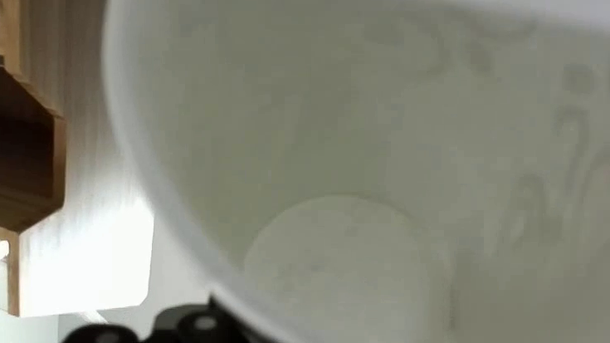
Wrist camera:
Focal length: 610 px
From the viewpoint of this shot, is the surface at (139, 284) under 1m away? Return a boolean.
Answer:
true
Estimate the camera's range to the surface at (16, 234).
Answer:
about 0.304m
Report the depth difference of the surface at (61, 198) with respect to the surface at (13, 18).
Answer:
about 0.067m
Could you check which is nearer to the camera, the surface at (441, 282) or the surface at (118, 303)?
Answer:
the surface at (441, 282)
What's the straight distance from the surface at (441, 282) over to the surface at (16, 234)?
Answer:
about 0.228m
Estimate the camera's range to the surface at (75, 130).
Answer:
about 0.336m
